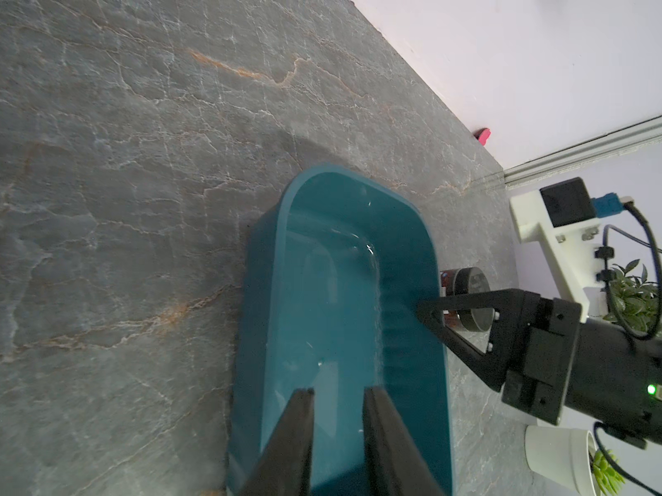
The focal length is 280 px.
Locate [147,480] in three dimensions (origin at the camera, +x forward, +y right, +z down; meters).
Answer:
(0.145, -0.094, 0.112)

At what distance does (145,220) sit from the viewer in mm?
163

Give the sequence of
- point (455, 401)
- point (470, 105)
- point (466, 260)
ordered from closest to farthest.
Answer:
1. point (455, 401)
2. point (466, 260)
3. point (470, 105)

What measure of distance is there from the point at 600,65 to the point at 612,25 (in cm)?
7.3

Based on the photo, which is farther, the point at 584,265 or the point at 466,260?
the point at 466,260

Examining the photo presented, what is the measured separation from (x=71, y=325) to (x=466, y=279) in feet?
1.064

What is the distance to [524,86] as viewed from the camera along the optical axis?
49.6 centimetres

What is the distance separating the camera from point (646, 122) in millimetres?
566

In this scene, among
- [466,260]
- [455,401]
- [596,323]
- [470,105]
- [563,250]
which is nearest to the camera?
[596,323]

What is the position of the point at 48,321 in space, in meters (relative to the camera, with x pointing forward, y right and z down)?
(0.131, -0.131, 0.032)

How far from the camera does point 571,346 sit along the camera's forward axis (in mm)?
159

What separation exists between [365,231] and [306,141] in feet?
0.316

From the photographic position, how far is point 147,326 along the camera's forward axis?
0.155 metres

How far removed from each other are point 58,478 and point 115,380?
0.039 metres

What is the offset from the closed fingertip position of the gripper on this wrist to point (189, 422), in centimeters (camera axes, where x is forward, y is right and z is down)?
(6.6, -8.2, 4.4)

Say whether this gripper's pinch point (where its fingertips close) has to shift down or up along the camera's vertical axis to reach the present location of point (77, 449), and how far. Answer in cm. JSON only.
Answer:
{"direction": "down", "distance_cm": 3.8}

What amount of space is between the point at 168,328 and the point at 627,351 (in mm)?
257

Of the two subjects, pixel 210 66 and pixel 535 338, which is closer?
pixel 535 338

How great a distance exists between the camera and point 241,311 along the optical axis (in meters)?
0.189

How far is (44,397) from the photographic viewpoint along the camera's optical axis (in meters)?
0.126

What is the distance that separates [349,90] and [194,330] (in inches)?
11.01

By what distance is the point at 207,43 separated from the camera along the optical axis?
0.206 m

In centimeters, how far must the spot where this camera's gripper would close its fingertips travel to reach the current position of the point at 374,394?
1.6

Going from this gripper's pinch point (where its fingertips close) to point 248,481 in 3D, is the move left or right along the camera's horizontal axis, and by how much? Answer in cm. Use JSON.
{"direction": "left", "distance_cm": 1.9}

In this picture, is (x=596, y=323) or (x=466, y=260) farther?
(x=466, y=260)

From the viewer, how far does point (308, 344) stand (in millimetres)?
217

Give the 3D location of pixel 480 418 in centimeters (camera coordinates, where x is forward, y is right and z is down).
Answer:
(39.7, 21.2, 22.7)
